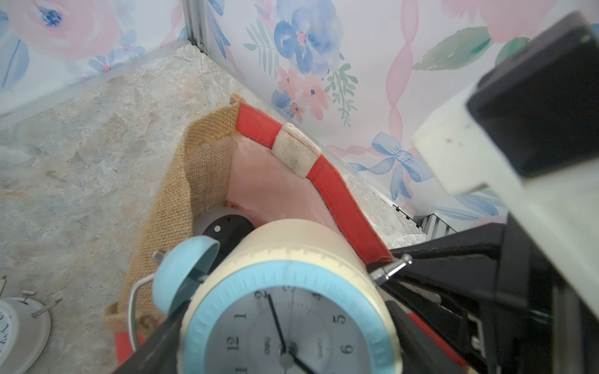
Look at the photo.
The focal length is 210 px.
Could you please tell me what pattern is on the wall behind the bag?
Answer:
The wall has a pattern of flowers, leaves, ribbons and bows.
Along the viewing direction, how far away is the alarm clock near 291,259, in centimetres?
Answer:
7.5 cm
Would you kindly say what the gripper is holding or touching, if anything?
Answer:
The gripper appears to be holding an alarm clock.
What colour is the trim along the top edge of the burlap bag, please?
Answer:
The trim is mostly red, with a whitish section.
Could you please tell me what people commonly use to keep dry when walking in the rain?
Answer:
An umbrella or raincoat
